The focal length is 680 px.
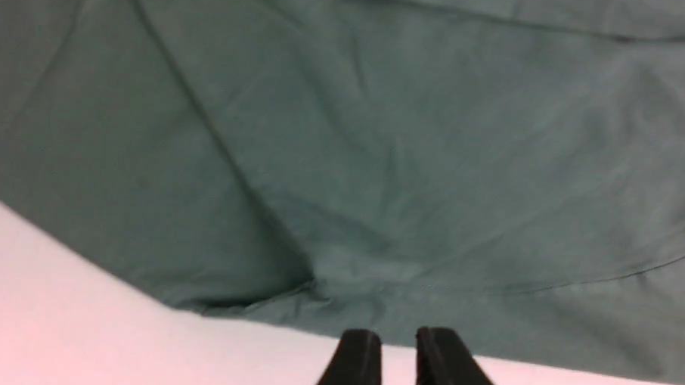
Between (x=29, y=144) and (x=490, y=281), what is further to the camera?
(x=29, y=144)

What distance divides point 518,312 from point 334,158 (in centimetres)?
12.4

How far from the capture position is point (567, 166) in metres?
0.341

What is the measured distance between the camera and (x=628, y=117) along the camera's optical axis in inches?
13.32

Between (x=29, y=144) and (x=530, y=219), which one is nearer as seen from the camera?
(x=530, y=219)

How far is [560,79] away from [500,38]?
0.125 feet

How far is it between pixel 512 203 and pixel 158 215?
19.2cm

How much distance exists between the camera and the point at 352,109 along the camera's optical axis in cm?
37.1

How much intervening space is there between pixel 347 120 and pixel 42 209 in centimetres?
18.2

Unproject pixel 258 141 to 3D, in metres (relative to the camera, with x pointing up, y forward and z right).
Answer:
(0.028, 0.379, -0.046)

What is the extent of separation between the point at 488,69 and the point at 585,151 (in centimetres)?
6.6

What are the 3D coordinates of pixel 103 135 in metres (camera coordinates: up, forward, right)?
(0.033, 0.399, -0.135)

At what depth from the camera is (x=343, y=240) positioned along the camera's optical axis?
14.01 inches

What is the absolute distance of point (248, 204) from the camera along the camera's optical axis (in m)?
0.374

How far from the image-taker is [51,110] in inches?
16.03

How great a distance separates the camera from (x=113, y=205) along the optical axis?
1.285 feet

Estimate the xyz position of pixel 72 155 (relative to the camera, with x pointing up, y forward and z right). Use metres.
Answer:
(0.021, 0.401, -0.153)

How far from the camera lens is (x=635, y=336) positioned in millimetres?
322

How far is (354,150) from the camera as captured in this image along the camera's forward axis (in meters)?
0.366

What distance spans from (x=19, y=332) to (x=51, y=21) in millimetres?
181

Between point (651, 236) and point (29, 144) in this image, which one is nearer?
point (651, 236)
